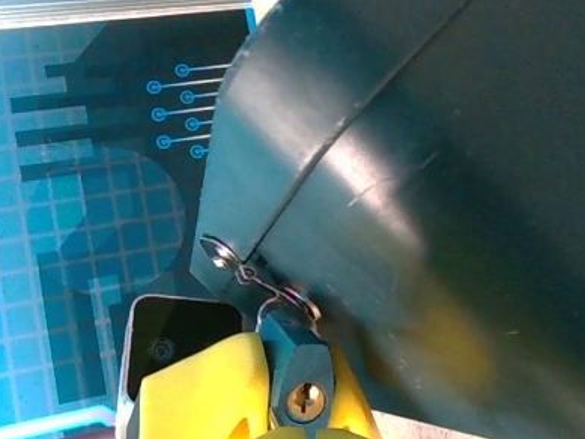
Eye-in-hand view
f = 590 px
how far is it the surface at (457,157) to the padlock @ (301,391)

Approximately 0.069 m.

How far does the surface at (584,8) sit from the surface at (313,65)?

Approximately 0.033 m.

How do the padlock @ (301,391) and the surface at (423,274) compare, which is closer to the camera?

The surface at (423,274).

